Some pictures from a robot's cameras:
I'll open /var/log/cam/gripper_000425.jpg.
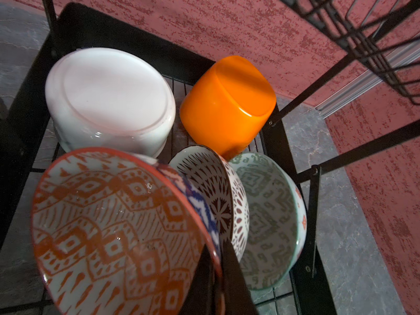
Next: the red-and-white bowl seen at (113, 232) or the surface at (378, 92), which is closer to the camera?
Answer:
The red-and-white bowl seen at (113, 232) is nearer the lens.
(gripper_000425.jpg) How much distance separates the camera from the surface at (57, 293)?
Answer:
Roughly 0.113 metres from the viewpoint.
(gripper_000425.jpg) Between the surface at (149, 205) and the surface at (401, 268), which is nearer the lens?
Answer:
Closer: the surface at (149, 205)
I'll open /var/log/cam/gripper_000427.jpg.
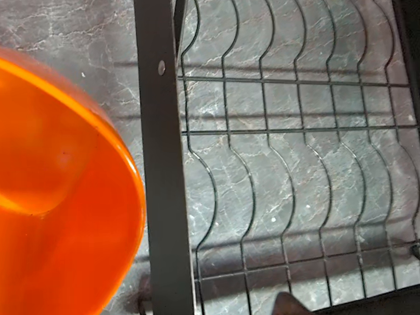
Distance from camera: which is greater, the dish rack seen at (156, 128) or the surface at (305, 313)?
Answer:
The dish rack seen at (156, 128) is further away.
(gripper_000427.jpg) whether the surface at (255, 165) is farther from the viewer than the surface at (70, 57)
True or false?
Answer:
true
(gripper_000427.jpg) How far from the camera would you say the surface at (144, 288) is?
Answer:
Roughly 0.250 metres.
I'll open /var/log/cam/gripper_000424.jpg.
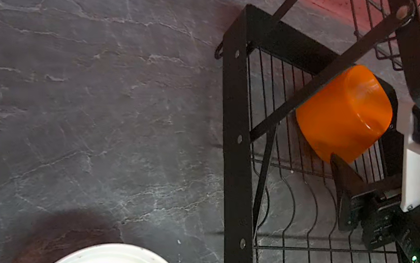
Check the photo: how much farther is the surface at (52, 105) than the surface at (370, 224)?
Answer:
Depth difference is 0.061 metres.
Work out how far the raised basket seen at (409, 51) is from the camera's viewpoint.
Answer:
I'd estimate 0.186 metres.
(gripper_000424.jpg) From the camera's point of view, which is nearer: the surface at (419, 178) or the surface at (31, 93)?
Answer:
Pretty sure it's the surface at (419, 178).
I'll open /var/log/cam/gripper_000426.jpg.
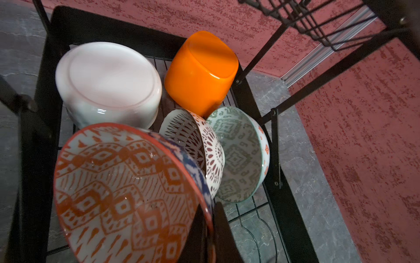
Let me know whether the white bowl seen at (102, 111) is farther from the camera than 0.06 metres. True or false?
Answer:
true
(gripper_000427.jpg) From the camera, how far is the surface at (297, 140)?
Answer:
I'd estimate 0.340 metres.
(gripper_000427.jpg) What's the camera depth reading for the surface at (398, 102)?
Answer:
Somewhere near 0.420 metres.
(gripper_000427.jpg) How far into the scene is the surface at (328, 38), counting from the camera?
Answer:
0.377 metres or so.
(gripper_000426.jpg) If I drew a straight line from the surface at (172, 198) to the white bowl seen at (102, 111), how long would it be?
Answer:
0.103 metres or so.
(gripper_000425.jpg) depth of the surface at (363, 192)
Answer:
Somewhere near 0.465 metres.
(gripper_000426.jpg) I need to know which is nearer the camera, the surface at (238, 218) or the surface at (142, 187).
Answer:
Going with the surface at (142, 187).
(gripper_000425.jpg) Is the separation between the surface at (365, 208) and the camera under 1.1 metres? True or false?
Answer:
true
